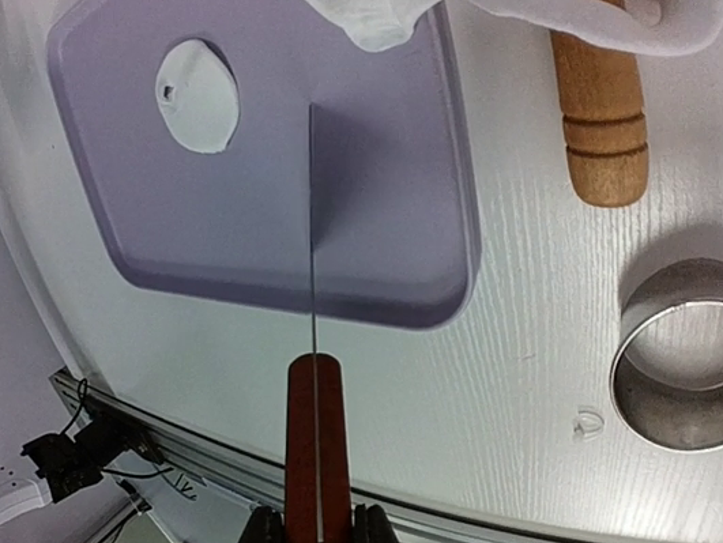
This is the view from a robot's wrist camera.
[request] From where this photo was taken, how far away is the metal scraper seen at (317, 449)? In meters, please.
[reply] ~0.097 metres
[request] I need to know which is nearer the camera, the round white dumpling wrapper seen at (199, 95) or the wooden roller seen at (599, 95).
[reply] The wooden roller
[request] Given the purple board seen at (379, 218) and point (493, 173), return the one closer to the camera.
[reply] Point (493, 173)
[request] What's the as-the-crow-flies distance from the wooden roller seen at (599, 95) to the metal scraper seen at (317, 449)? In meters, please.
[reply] ~0.125 metres
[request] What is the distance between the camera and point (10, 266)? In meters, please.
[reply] ~0.606 metres
